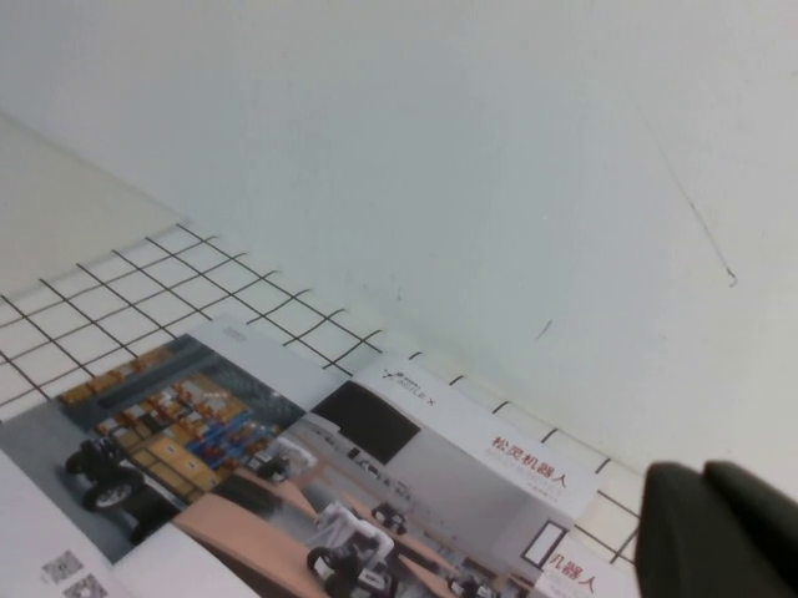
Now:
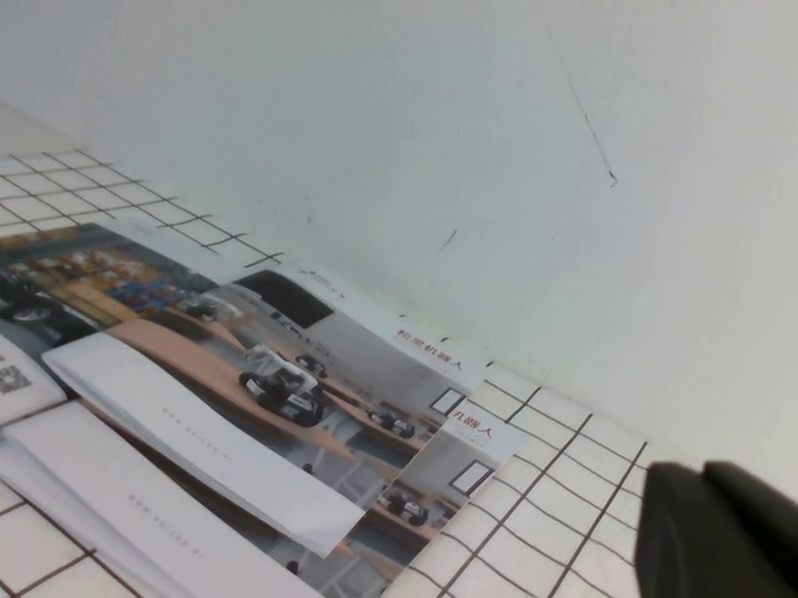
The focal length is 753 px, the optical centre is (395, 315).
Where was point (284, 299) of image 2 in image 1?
[365, 424]
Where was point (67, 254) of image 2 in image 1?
[156, 394]
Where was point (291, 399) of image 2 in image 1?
[362, 577]
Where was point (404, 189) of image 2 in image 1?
[489, 274]
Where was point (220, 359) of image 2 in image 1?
[288, 536]
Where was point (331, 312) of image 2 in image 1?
[417, 430]
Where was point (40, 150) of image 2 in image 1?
[143, 236]
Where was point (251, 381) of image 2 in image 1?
[320, 561]
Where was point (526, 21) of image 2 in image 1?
[602, 97]
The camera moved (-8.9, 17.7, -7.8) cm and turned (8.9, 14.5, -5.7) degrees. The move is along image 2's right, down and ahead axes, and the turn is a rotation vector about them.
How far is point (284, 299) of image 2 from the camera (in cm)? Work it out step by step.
Same point in image 1: (365, 424)
Lens distortion: small
Without the rotation = (365, 424) rotated by (-8.9, -14.5, 5.7) degrees = (145, 542)
Shift in y = 542 − 299 = 243 px
Pixels from centre = 542 − 315 = 227 px
Depth = (focal length × move down − pixels from centre × move ahead) / shift = (753 × 17.7 − 227 × (-7.8)) / 243 = (13328.1 − (-1770.6)) / 243 = 15098.7 / 243 = 62.1 cm
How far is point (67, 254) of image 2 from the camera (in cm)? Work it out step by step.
Same point in image 1: (156, 394)
Lens distortion: small
Without the rotation = (156, 394) rotated by (-8.9, -14.5, 5.7) degrees = (-103, 495)
Shift in y = 495 − 254 = 241 px
Pixels from centre = 495 − 315 = 180 px
Depth = (focal length × move down − pixels from centre × move ahead) / shift = (753 × 17.7 − 180 × (-7.8)) / 241 = (13328.1 − (-1404)) / 241 = 14732.1 / 241 = 61.1 cm
